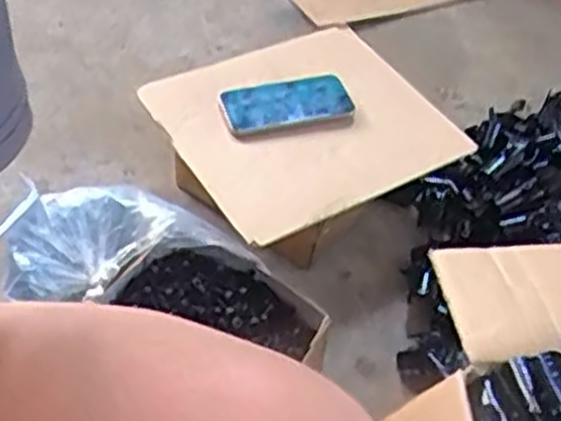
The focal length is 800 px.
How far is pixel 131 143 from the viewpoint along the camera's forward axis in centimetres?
99.6

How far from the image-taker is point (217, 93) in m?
0.910

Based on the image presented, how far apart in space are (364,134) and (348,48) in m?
0.147

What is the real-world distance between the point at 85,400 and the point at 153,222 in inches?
19.10

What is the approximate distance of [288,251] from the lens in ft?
2.842

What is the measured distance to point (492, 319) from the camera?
700 mm

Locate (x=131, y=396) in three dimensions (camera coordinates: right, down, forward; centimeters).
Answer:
(-5.9, 7.3, 31.1)

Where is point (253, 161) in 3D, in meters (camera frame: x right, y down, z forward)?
(-0.029, -0.051, 0.838)

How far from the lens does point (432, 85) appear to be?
1.125m

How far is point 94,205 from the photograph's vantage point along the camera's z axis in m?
0.782

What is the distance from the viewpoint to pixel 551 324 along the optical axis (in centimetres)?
69.2

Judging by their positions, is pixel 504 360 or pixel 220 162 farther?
pixel 220 162

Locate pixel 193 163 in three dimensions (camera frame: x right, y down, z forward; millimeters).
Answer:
(-91, -49, 838)

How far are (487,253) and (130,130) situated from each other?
475 millimetres

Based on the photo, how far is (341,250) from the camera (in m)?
0.901

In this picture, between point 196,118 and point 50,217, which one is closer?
point 50,217

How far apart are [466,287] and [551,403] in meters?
0.131

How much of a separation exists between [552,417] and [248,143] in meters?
0.411

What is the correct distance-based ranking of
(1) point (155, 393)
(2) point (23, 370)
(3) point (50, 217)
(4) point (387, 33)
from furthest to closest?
(4) point (387, 33), (3) point (50, 217), (2) point (23, 370), (1) point (155, 393)

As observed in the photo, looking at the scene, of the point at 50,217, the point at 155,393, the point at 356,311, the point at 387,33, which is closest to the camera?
the point at 155,393

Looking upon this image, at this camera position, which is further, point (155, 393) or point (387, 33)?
point (387, 33)

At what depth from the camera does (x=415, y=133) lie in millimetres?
905

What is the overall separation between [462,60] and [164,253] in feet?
2.164
